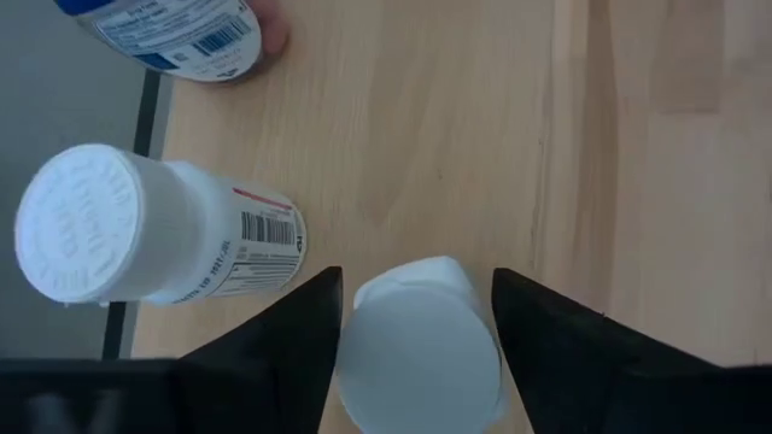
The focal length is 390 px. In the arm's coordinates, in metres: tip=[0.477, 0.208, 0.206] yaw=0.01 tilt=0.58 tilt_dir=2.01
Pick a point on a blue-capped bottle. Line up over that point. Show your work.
Blue-capped bottle: at (194, 37)
Going straight down, the gripper lands at: (424, 288)
Gap right in the picture ≈ -0.098 m
Gap up in the picture ≈ 0.105 m
Picture right, in the arm's axes = (cos(yaw), sin(yaw)) = (cos(0.01), sin(0.01)) = (1.000, 0.010)
Picture up, in the arm's axes = (-sin(yaw), cos(yaw)) = (-0.010, 1.000)
Move = gap right × picture right + gap up × picture up = -0.098 × (1.000, 0.010) + 0.105 × (-0.010, 1.000) = (-0.099, 0.104) m
Goal = tip + move = (0.477, 0.208) + (-0.099, 0.104) = (0.378, 0.312) m
Distance to move = √((-0.099)² + 0.104²) = 0.144 m
Already lined up (within 0.02 m)? 0.144 ≥ 0.02, so no
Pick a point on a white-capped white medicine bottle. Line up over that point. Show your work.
White-capped white medicine bottle: at (146, 229)
Going straight down, the gripper lands at: (424, 288)
Gap right in the picture ≈ -0.067 m
Gap up in the picture ≈ 0.016 m
Picture right, in the arm's axes = (cos(yaw), sin(yaw)) = (cos(0.01), sin(0.01)) = (1.000, 0.010)
Picture up, in the arm's axes = (-sin(yaw), cos(yaw)) = (-0.010, 1.000)
Move = gap right × picture right + gap up × picture up = -0.067 × (1.000, 0.010) + 0.016 × (-0.010, 1.000) = (-0.067, 0.015) m
Goal = tip + move = (0.477, 0.208) + (-0.067, 0.015) = (0.410, 0.223) m
Distance to move = √((-0.067)² + 0.015²) = 0.069 m
Already lined up (within 0.02 m)? 0.069 ≥ 0.02, so no
